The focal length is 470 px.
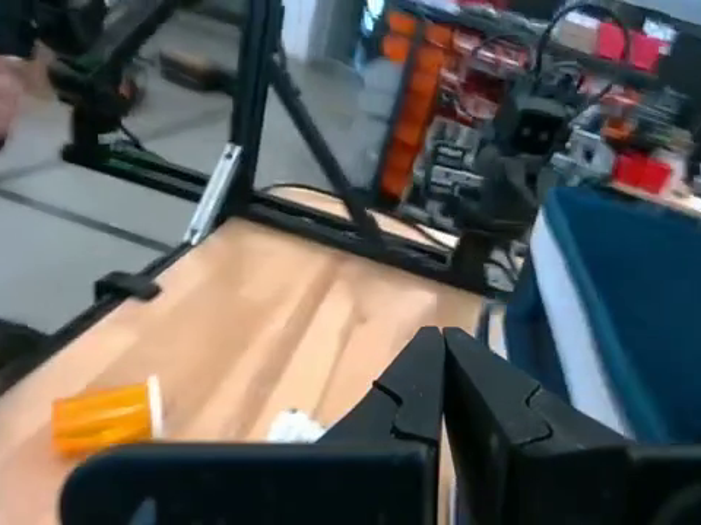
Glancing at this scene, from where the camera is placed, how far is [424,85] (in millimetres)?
2233

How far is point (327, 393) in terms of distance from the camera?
1.454 ft

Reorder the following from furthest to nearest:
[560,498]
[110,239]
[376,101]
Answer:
1. [376,101]
2. [110,239]
3. [560,498]

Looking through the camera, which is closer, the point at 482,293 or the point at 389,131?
the point at 482,293

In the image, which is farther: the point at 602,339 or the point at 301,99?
the point at 301,99

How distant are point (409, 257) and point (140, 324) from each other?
34.8cm

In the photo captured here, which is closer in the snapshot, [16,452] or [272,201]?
[16,452]

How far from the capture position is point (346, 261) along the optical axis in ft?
2.148

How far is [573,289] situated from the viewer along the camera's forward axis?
21.6 cm

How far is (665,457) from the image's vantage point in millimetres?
34

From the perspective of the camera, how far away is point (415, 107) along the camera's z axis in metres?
2.274

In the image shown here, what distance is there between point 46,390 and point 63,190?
2.172 meters

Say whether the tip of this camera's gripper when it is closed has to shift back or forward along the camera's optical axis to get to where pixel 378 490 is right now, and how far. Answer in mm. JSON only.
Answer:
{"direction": "back", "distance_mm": 71}

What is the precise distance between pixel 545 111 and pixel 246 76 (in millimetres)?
376

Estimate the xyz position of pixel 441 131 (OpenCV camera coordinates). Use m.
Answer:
(0.436, -0.620, 2.240)

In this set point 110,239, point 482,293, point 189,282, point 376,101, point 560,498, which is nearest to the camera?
point 560,498

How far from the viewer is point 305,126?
2.116ft

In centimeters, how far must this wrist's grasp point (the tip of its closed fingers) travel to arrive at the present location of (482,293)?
56.8

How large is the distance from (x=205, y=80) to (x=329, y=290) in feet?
11.296

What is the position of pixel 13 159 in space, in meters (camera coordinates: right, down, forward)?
(-1.578, -0.486, 2.391)

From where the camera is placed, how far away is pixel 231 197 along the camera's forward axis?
2.232 ft

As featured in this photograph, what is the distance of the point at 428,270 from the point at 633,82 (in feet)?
5.987

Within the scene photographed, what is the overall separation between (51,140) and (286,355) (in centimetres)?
274.4

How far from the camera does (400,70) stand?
2.274m

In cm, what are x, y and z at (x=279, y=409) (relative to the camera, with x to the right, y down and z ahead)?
(-6.0, 12.6, 41.7)

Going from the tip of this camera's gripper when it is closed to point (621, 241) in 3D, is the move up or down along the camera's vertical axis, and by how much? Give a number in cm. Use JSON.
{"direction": "up", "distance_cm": 3.4}

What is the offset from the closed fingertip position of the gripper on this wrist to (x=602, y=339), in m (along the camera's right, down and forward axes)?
(0.077, 0.010, 0.068)
